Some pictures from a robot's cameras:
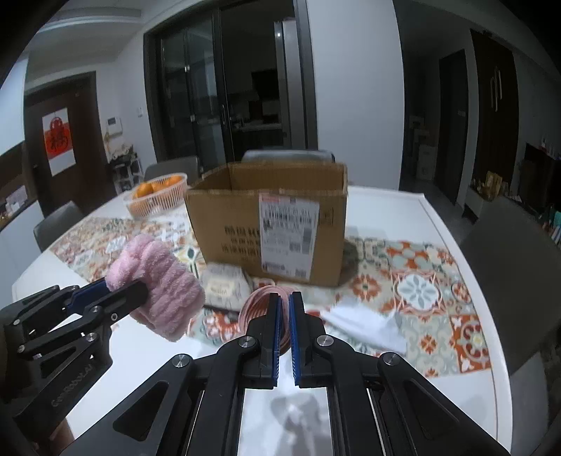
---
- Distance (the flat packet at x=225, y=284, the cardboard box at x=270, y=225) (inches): 4.6
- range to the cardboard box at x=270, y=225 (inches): 10.9
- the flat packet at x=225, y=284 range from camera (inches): 12.4
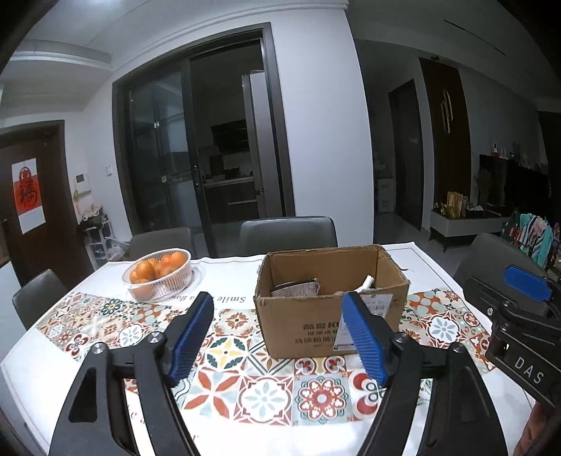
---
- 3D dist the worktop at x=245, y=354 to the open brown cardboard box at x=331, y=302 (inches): 8.3
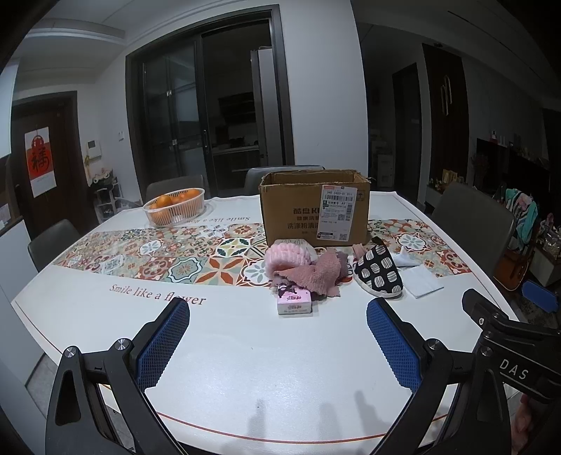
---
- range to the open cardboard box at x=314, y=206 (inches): 17.5
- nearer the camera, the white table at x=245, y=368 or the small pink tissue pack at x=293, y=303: white table
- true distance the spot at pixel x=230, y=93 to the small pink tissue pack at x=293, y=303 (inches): 154.2
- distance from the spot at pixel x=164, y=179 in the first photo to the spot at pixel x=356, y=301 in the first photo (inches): 33.0
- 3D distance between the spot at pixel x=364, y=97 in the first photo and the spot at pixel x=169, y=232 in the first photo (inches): 52.7
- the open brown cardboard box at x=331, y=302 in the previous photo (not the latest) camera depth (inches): 11.3
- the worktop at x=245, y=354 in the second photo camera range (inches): 14.7
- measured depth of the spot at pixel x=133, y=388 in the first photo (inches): 7.1
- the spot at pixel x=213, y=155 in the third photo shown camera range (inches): 68.9
